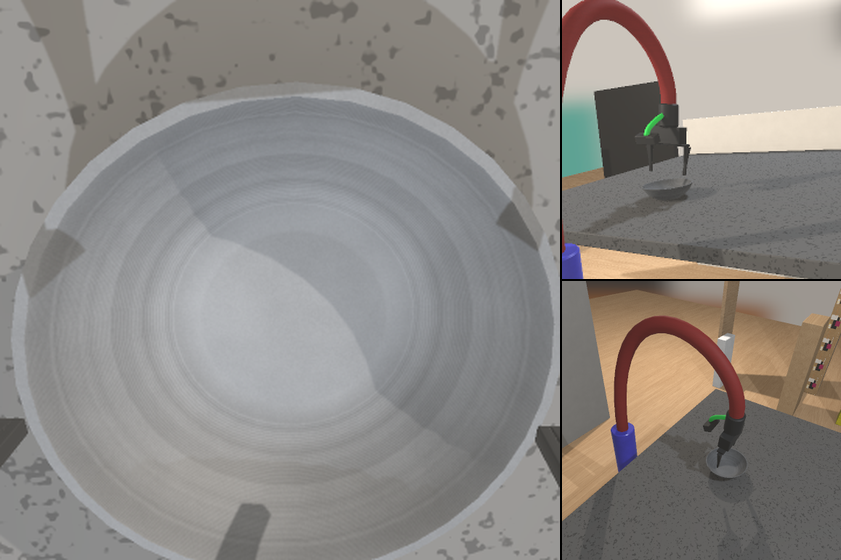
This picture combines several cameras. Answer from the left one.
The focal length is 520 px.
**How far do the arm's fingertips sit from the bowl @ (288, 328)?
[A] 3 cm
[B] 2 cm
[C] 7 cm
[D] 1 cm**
[C] 7 cm

